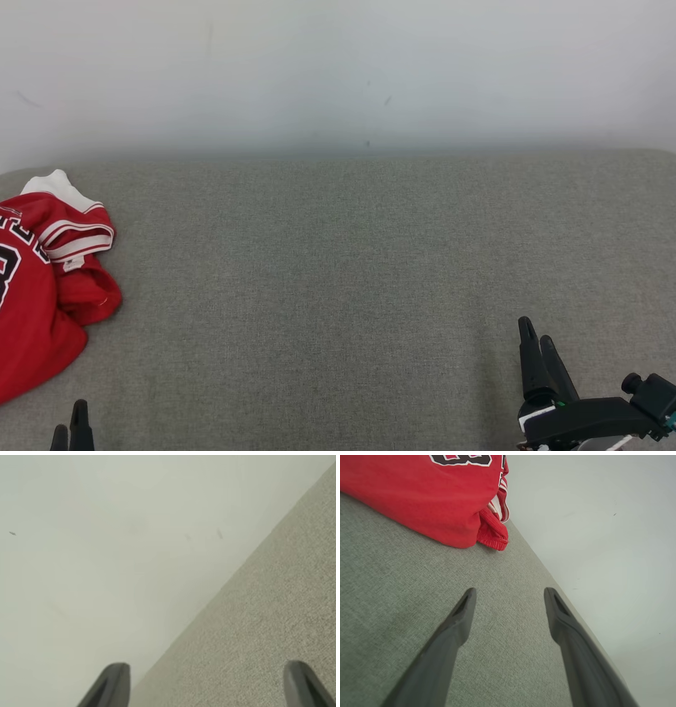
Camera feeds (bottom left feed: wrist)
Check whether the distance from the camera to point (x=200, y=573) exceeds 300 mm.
yes
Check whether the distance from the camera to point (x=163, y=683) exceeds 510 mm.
no
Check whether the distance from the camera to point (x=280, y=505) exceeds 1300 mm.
no
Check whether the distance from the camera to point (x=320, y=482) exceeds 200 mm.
yes
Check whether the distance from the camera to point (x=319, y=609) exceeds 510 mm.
no
